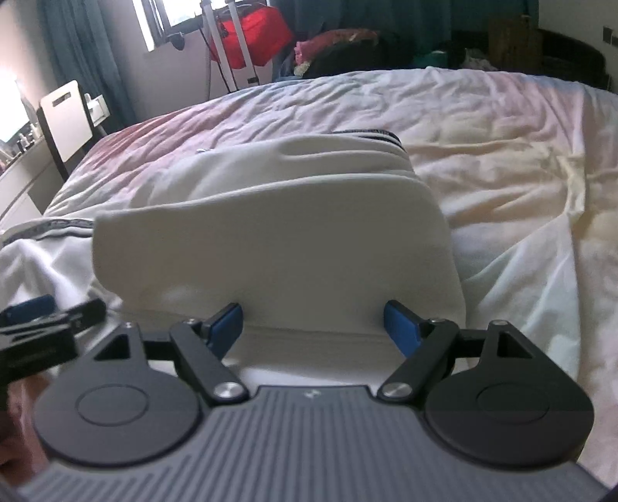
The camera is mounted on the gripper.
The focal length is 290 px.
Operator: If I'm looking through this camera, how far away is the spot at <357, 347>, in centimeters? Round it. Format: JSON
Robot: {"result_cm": 14}
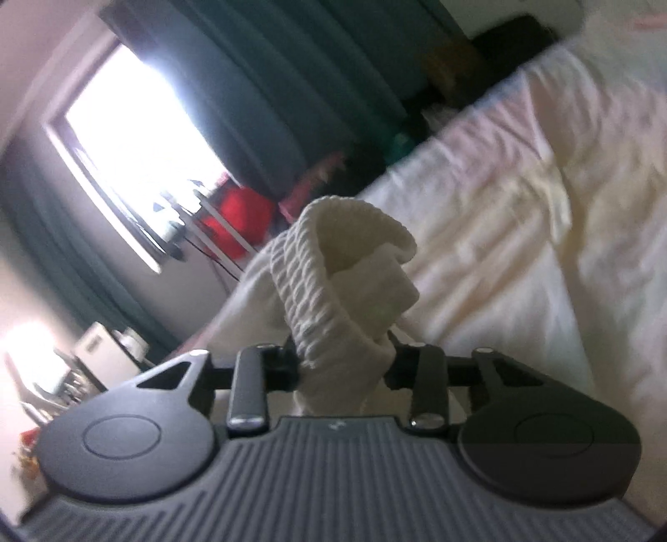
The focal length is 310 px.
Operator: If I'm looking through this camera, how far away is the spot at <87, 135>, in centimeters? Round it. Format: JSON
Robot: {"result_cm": 139}
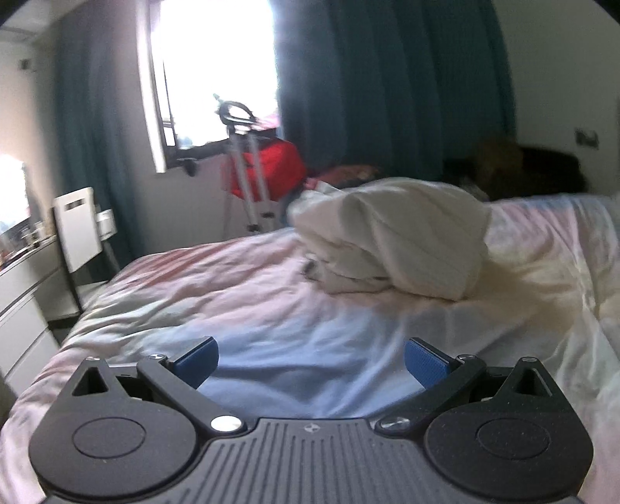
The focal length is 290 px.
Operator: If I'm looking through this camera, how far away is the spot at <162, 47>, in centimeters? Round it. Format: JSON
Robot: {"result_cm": 126}
